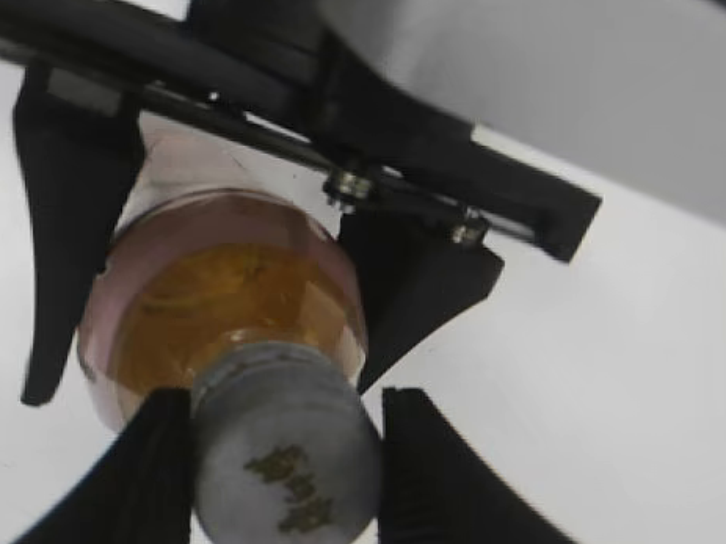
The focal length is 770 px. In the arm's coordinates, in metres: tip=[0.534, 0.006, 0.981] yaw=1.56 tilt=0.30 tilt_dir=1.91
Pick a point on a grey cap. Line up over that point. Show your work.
Grey cap: at (286, 475)
Where the gripper would land: (289, 450)
Gap right in the image ≈ -0.005 m
Gap up in the image ≈ 0.006 m, after correcting for the viewing angle (in raw pixels, the point is below the landing spot)
Image right, in the arm's axes = (cos(yaw), sin(yaw)) = (cos(1.56), sin(1.56)) = (0.011, 1.000)
Image up, in the arm's axes = (-sin(yaw), cos(yaw)) = (-1.000, 0.011)
Move = gap right × image right + gap up × image up = -0.005 × (0.011, 1.000) + 0.006 × (-1.000, 0.011) = (-0.006, -0.005) m
Target = tip + move = (0.534, 0.006) + (-0.006, -0.005) = (0.528, 0.001) m
Length of the move = √((-0.006)² + (-0.005)²) = 0.008 m
Lined up to begin with (within 0.02 m)? 0.008 < 0.02, so yes
